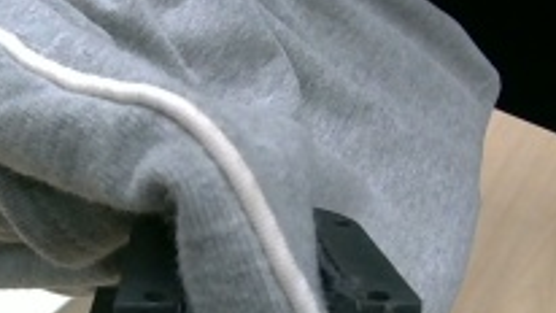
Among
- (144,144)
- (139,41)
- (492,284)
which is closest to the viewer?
(144,144)

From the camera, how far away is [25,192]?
0.301 feet

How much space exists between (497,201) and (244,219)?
39.3 centimetres

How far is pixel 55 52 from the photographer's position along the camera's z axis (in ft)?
0.29

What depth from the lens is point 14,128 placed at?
0.08 metres

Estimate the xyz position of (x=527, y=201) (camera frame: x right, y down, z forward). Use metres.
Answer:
(0.174, 0.033, 0.441)

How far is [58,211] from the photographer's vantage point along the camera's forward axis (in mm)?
93

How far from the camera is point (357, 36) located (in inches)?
7.33

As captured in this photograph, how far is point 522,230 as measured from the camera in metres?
0.41

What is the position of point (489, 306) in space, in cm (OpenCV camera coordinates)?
(12.4, 9.0, 36.1)

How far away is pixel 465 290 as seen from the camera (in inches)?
14.45

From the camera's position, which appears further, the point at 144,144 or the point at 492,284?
the point at 492,284

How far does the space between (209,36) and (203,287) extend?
0.09m

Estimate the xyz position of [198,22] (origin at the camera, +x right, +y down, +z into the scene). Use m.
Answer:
(-0.020, -0.033, 0.147)

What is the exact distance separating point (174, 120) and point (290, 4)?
0.11 meters

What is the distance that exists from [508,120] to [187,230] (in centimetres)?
48.4

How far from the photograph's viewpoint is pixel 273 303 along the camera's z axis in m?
0.07

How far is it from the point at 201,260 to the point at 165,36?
0.08 meters

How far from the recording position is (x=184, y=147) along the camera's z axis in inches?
3.14

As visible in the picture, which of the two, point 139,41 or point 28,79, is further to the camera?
point 139,41

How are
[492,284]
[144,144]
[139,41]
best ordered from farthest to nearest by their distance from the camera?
[492,284] > [139,41] > [144,144]
